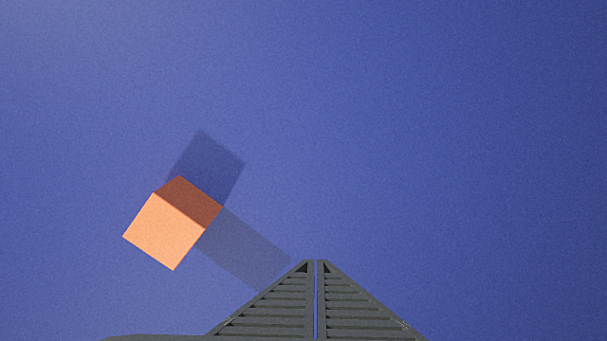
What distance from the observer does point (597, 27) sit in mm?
241

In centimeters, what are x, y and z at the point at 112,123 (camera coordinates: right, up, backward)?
(-16.8, 4.1, -27.7)

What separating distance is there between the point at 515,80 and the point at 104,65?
33.7 centimetres

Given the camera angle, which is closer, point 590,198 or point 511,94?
point 511,94

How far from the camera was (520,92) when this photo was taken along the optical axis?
10.07 inches

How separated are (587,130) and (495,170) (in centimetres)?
7.8

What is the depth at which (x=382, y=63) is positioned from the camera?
0.835 ft

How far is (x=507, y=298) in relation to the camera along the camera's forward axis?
30.6 centimetres

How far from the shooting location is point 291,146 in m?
0.28

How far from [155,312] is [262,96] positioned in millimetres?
250

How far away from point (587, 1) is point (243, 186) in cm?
30.7

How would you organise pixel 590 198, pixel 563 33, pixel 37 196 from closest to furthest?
pixel 563 33, pixel 590 198, pixel 37 196

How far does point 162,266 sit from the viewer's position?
31.3cm

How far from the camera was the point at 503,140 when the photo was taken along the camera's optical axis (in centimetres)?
26.7

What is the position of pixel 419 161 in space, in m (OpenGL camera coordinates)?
(0.101, 0.008, -0.274)

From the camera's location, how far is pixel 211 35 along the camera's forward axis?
0.25 metres
